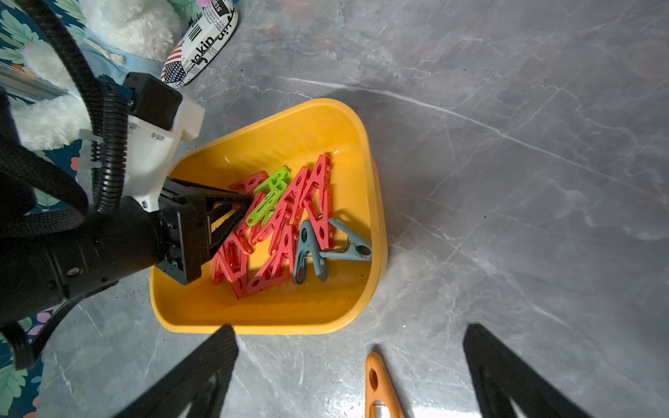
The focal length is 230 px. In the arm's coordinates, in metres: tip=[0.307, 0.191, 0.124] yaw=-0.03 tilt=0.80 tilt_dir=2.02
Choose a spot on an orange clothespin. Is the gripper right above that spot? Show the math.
Orange clothespin: at (380, 391)
Spot straight below the gripper: (404, 299)
Gap right in the image ≈ -0.018 m
Gap up in the image ≈ -0.062 m
Image right, in the arm's axes = (cos(yaw), sin(yaw)) = (cos(-0.03), sin(-0.03)) = (1.000, -0.030)
Image up, in the arm's axes = (-sin(yaw), cos(yaw)) = (0.030, 1.000)
Move = gap right * image right + gap up * image up = -0.018 * (1.000, -0.030) + (-0.062) * (0.030, 1.000) = (-0.020, -0.061) m
Goal = tip + move = (0.307, 0.191) + (-0.020, -0.061) = (0.287, 0.130) m
Distance to move = sqrt((-0.020)^2 + (-0.061)^2) = 0.064 m
Lined up (within 0.02 m)? 0.064 >= 0.02, so no
